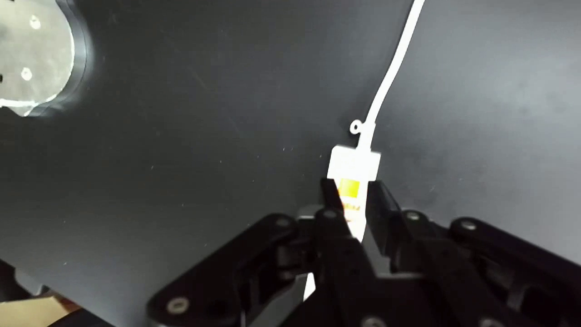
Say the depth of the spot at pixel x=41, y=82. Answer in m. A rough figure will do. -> 0.46 m
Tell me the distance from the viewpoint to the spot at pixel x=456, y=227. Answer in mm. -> 120 mm
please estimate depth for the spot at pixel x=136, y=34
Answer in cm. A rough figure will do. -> 43 cm
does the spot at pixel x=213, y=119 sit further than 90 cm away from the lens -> no
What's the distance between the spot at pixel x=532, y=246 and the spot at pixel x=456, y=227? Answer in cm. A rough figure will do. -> 2 cm
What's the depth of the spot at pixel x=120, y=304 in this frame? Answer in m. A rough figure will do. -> 0.50 m
